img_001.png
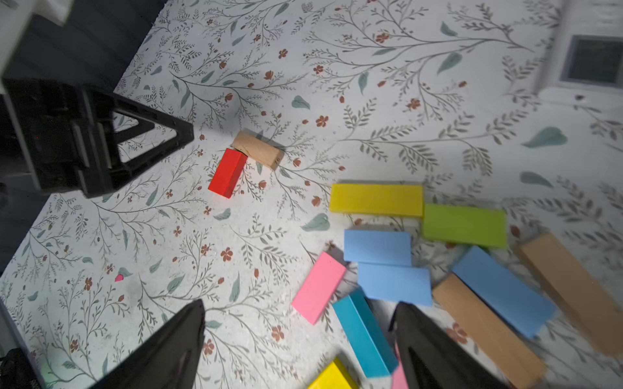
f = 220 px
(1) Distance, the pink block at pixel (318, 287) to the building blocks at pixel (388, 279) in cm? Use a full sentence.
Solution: The 3D distance between the pink block at pixel (318, 287) and the building blocks at pixel (388, 279) comes to 7 cm.
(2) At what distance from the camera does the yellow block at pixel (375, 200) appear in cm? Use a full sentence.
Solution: In camera coordinates, the yellow block at pixel (375, 200) has a depth of 22 cm.
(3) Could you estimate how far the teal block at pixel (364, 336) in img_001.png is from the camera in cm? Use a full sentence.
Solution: The teal block at pixel (364, 336) in img_001.png lies at roughly 18 cm from the camera.
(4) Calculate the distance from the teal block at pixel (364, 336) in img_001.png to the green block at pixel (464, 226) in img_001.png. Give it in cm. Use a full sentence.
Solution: The real-world distance between the teal block at pixel (364, 336) in img_001.png and the green block at pixel (464, 226) in img_001.png is approximately 12 cm.
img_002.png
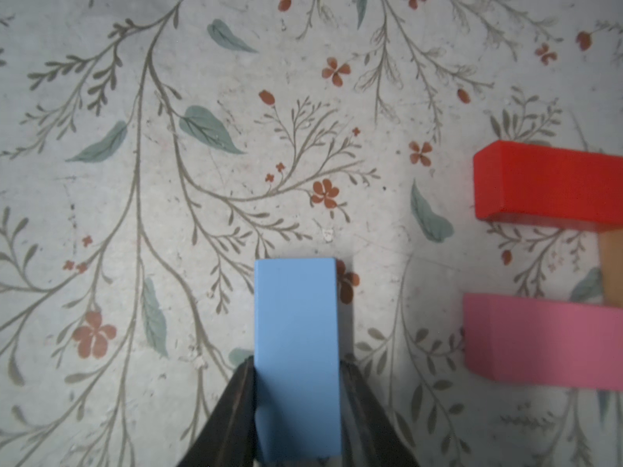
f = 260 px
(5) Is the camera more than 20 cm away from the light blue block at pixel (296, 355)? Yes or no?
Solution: No.
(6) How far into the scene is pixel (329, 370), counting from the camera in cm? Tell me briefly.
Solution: In camera coordinates, pixel (329, 370) has a depth of 9 cm.
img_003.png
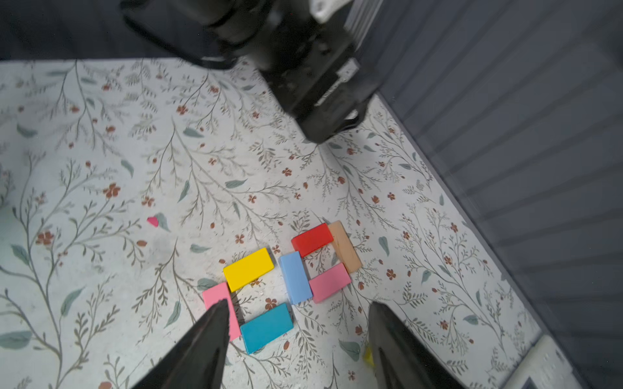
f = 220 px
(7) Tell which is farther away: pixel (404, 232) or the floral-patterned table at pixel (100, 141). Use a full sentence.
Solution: Of pixel (404, 232) and the floral-patterned table at pixel (100, 141), the camera is farther from pixel (404, 232).
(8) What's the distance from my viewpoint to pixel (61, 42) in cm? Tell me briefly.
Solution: The distance from the camera to pixel (61, 42) is 35 cm.
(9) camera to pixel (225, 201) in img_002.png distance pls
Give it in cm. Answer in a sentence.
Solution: The distance from the camera to pixel (225, 201) in img_002.png comes out to 11 cm.
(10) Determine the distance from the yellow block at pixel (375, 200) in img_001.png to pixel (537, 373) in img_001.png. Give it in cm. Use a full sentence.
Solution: From the yellow block at pixel (375, 200) in img_001.png to pixel (537, 373) in img_001.png it is 16 cm.
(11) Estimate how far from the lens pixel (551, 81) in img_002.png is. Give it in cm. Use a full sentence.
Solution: The camera sees pixel (551, 81) in img_002.png at a depth of 14 cm.
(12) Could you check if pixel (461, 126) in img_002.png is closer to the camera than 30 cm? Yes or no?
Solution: Yes.
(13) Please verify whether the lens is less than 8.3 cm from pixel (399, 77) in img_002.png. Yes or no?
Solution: No.
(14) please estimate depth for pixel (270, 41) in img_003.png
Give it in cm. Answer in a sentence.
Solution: The distance from the camera to pixel (270, 41) in img_003.png comes out to 13 cm.
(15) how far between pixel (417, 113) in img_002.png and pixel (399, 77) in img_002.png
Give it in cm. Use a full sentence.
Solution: A straight line from pixel (417, 113) in img_002.png to pixel (399, 77) in img_002.png would be 2 cm long.
